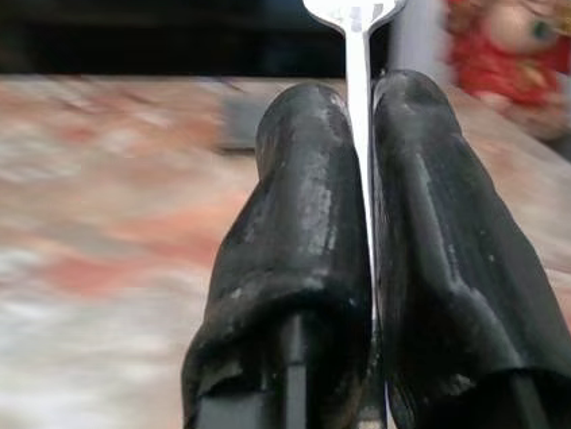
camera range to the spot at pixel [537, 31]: 1.053m
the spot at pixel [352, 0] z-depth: 0.111m
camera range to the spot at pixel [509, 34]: 1.063m
